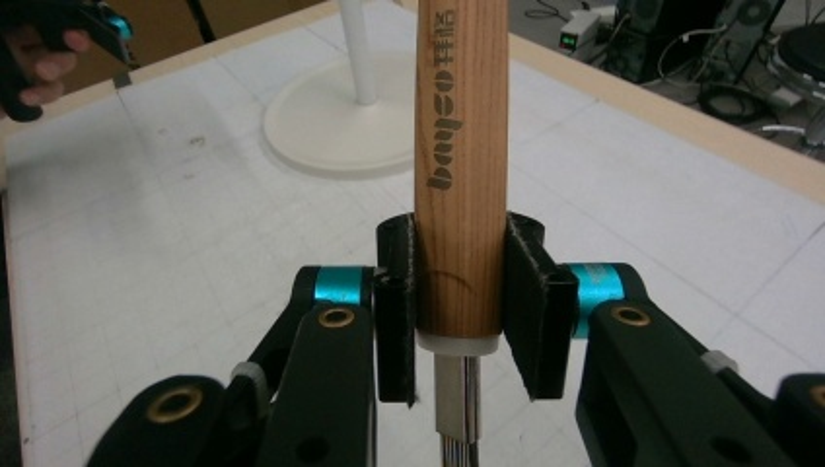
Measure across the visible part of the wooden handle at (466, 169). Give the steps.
Actual size ≈ 2.0 cm
Edge pixels: (415, 169), (504, 169)
Size in pixels = 504 - 415 = 89 px
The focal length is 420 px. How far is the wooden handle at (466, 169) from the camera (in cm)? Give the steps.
Depth = focal length × actual size / size in pixels = 420 × 2.0 / 89 = 9.4 cm
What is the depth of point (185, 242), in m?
0.332
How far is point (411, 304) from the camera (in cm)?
7.8
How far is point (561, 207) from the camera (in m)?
0.320
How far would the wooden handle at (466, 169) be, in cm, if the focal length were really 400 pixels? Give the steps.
Depth = focal length × actual size / size in pixels = 400 × 2.0 / 89 = 9.0 cm
